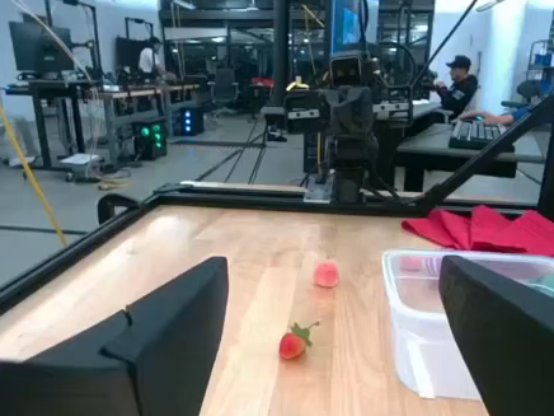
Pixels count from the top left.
Does the small red strawberry at (295, 340) sit on the left-hand side of the gripper in this picture? Yes or no?
Answer: yes
To point my fingers straight at the small red strawberry at (295, 340), up or down in my image?
Answer: down
So how far away from us is the small red strawberry at (295, 340) in this picture, in cm? No need to be exact. Write numbers in words.
Answer: thirty-eight centimetres
